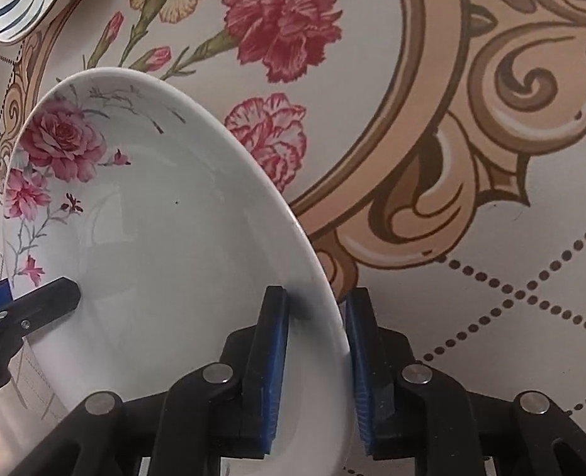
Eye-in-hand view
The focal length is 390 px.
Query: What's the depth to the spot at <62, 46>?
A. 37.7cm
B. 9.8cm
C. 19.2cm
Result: C. 19.2cm
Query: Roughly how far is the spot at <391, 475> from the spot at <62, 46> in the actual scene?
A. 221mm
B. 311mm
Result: B. 311mm
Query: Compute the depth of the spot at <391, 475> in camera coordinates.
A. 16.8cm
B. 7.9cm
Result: A. 16.8cm
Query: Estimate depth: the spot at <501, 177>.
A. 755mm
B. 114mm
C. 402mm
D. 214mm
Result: B. 114mm
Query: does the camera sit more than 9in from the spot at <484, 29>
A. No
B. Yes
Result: A. No
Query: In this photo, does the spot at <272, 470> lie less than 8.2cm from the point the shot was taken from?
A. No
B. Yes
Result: A. No
